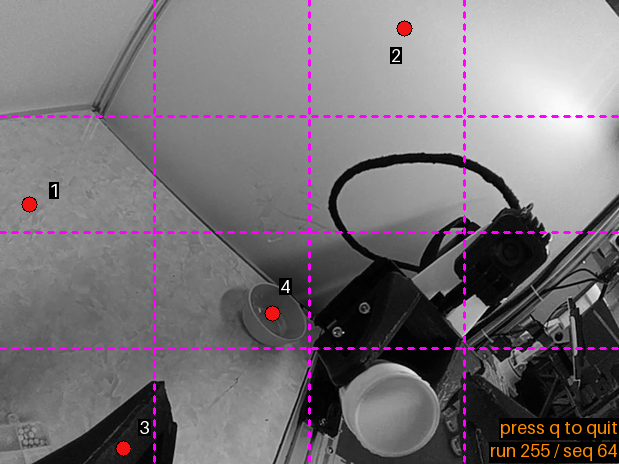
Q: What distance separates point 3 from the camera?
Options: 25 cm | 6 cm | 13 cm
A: 6 cm
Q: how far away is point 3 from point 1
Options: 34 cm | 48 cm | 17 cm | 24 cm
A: 48 cm
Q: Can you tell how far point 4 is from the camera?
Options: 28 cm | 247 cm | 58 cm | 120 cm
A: 58 cm
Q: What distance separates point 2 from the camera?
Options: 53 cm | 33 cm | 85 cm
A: 53 cm
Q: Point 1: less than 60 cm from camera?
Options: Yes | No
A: Yes
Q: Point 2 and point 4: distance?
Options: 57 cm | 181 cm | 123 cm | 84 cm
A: 57 cm
